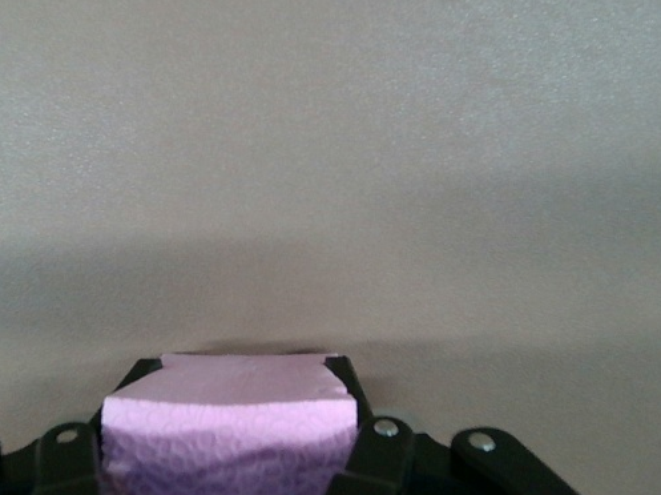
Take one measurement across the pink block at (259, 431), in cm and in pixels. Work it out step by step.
Real span ≈ 5.8 cm
Opposite edges: (103, 431), (355, 431)
Apparent span = 355 − 103 = 252 px
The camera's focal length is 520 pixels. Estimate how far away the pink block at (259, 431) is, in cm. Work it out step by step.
Distance from the camera = focal length × real span / apparent span = 520 × 5.8 / 252 = 12.0 cm
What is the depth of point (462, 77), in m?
0.17
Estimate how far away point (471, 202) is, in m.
0.17
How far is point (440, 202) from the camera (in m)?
0.17
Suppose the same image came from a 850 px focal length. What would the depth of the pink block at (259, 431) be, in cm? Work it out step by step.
Distance from the camera = focal length × real span / apparent span = 850 × 5.8 / 252 = 19.6 cm
